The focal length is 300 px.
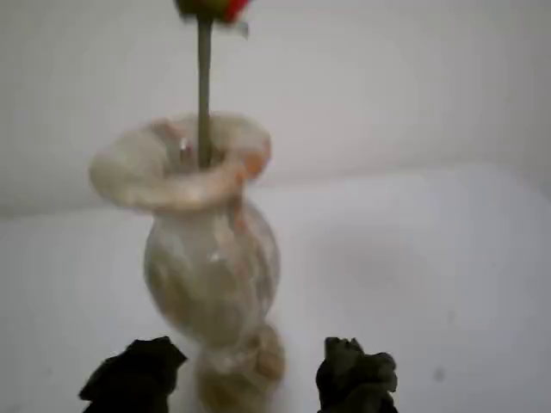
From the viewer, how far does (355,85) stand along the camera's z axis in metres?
0.410

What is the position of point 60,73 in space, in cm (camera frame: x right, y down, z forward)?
(-23.8, -19.0, 37.3)

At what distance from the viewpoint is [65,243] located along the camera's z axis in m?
0.402

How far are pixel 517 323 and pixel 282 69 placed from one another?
1.200 ft

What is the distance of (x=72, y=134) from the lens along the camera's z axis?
0.414 meters

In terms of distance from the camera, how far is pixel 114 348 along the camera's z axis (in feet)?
0.870

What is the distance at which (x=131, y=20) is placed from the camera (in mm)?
347

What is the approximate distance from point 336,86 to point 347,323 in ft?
1.033

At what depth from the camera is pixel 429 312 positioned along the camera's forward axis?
0.257 metres

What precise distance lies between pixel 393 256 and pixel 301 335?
13.5cm

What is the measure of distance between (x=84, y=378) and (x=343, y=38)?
0.462 metres

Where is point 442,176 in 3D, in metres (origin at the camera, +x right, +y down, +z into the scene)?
(0.269, -0.069, 0.423)

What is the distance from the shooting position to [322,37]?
376mm

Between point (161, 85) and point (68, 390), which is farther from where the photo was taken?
point (161, 85)

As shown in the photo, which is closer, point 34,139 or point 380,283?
point 380,283

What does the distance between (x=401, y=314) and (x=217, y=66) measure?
1.151ft

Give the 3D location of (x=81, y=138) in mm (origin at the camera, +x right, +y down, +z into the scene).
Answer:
(-236, -122, 417)

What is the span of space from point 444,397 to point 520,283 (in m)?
0.145

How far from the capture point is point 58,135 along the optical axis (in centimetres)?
41.3

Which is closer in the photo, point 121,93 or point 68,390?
point 68,390

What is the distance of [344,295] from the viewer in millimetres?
285
